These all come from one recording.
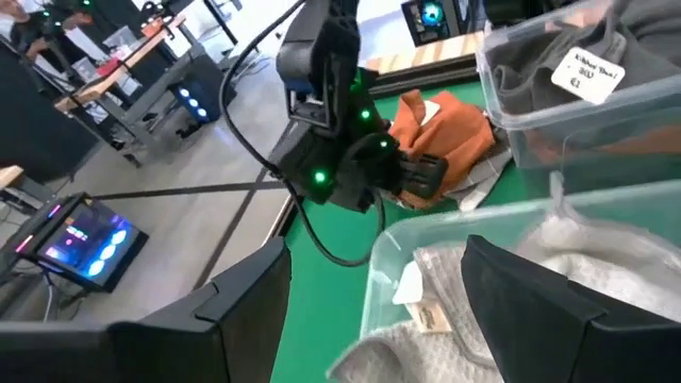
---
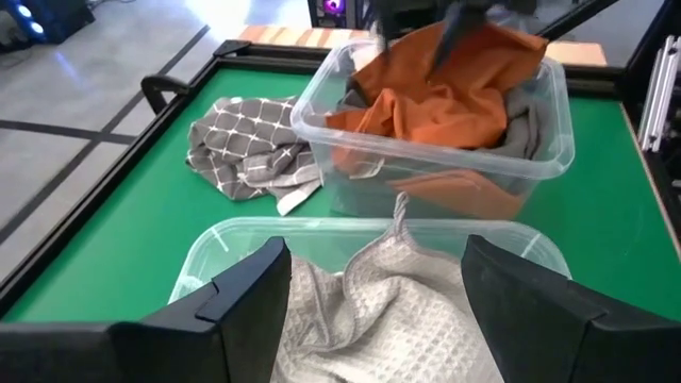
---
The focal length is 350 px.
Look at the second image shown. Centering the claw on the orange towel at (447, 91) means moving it 9.9 cm right and 3.4 cm up.
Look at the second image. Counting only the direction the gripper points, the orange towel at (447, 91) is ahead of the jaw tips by 28.7 cm.
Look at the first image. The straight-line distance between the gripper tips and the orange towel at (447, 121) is 42.4 cm.
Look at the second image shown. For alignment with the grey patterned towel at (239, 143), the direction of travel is left.
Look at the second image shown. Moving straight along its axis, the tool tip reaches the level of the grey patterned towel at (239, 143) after 37.5 cm.
